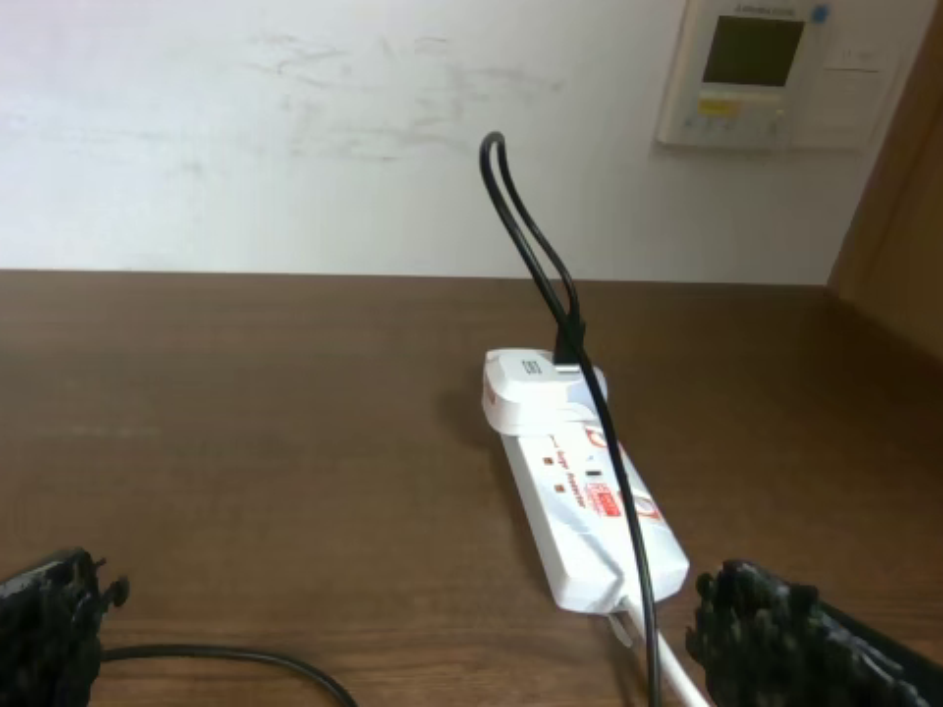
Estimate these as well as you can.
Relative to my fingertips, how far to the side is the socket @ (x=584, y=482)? 3.6 inches right
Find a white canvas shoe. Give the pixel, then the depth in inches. I can't answer that: there isn't a white canvas shoe in the photo.
